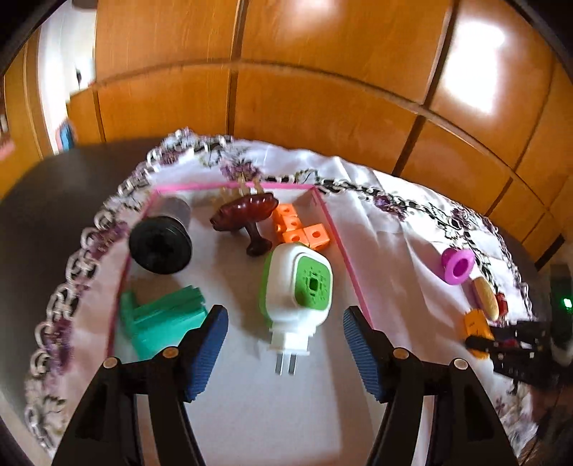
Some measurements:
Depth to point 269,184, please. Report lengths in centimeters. 24.3
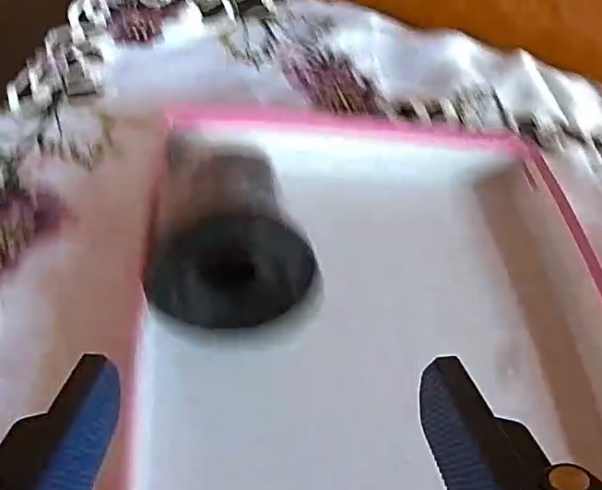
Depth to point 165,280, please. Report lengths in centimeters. 18.3
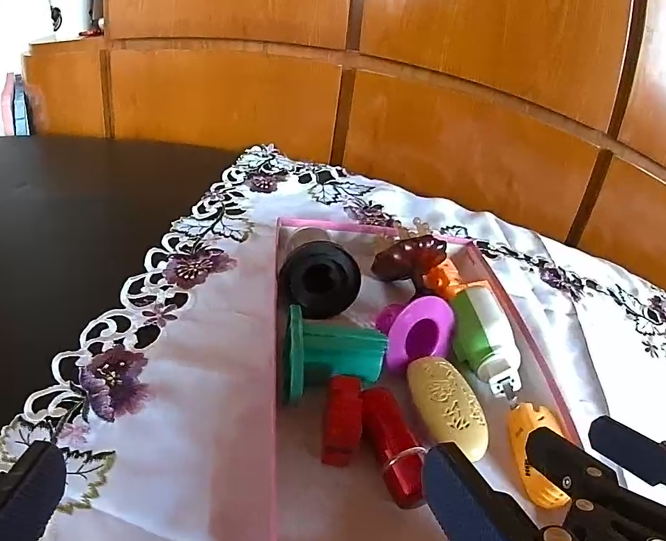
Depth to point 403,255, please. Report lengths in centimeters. 32.6
